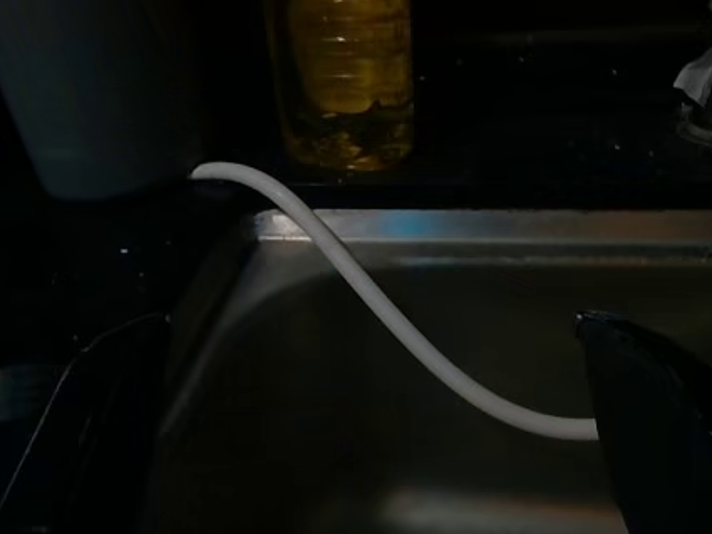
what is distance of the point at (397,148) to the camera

The distance between the lens and the point at (397,148) is 16.1 inches.

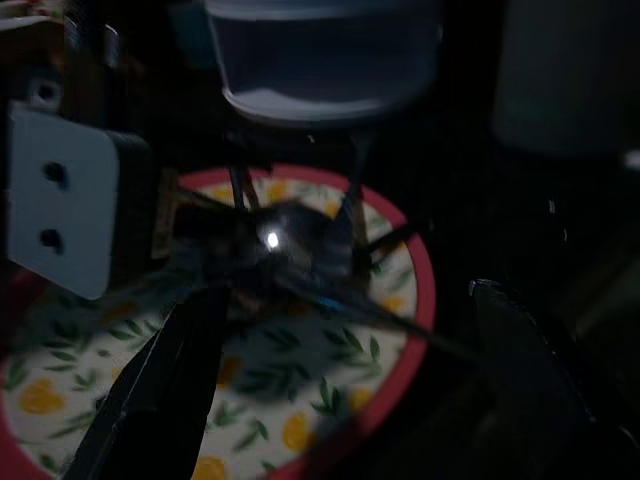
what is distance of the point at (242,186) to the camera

The distance between the lens and the point at (242,186) is 9.1 inches.

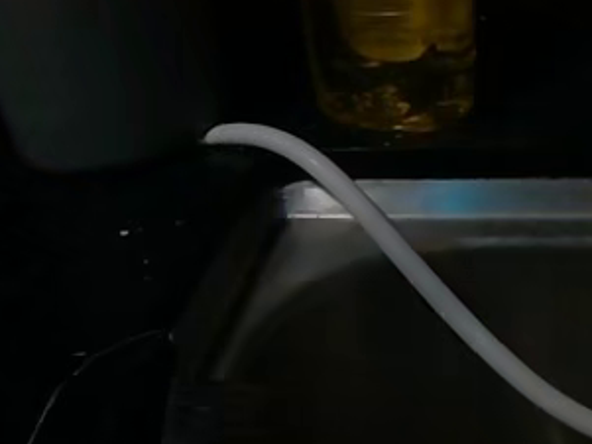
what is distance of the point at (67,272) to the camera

The distance between the lens and the point at (67,272) is 12.9 inches.

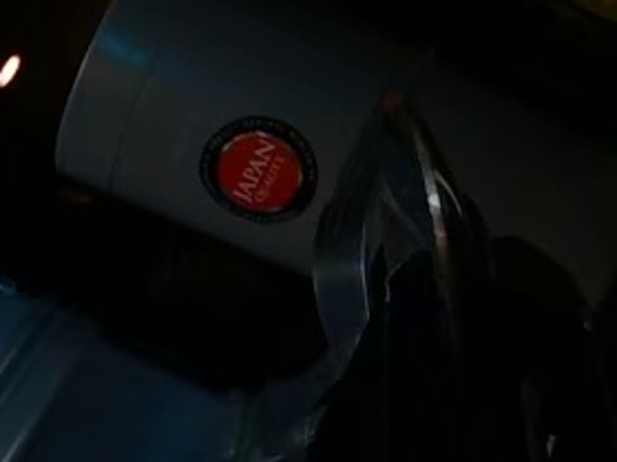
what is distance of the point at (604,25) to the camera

The distance between the lens and the point at (604,25) is 16.9 inches.

